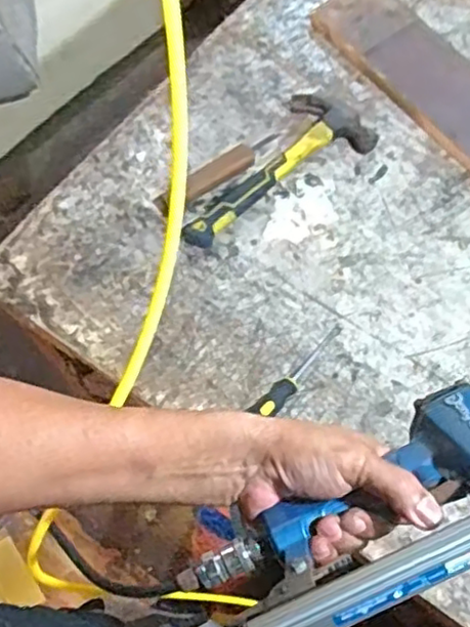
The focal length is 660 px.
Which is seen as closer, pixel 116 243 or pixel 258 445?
pixel 258 445

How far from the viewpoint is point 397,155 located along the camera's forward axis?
0.931m

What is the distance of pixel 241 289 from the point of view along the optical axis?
84.2 centimetres

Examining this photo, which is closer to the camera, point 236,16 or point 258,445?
point 258,445

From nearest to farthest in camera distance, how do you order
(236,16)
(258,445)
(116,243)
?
1. (258,445)
2. (116,243)
3. (236,16)

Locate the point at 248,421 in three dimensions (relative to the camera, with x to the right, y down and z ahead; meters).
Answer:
(0.009, 0.069, 0.410)

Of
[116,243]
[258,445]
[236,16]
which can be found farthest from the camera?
[236,16]

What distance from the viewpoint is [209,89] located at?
3.228 ft

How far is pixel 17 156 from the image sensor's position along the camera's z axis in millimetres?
1908

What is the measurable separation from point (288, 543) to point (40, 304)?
540 mm

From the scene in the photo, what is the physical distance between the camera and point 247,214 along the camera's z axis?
887 mm

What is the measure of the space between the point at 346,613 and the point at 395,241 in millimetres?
614

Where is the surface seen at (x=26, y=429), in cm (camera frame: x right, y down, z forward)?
(-12.4, 7.2, 40.3)

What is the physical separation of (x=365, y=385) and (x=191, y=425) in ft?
1.325

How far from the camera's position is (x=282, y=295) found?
32.94 inches

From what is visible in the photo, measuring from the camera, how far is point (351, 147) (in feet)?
3.054

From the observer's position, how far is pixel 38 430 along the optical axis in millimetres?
404

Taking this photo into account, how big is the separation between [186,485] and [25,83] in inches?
59.74

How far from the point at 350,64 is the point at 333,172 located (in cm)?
17.3

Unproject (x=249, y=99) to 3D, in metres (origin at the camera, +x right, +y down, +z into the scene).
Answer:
(0.025, -0.268, 0.977)

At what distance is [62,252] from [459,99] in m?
0.559

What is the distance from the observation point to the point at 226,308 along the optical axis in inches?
32.78
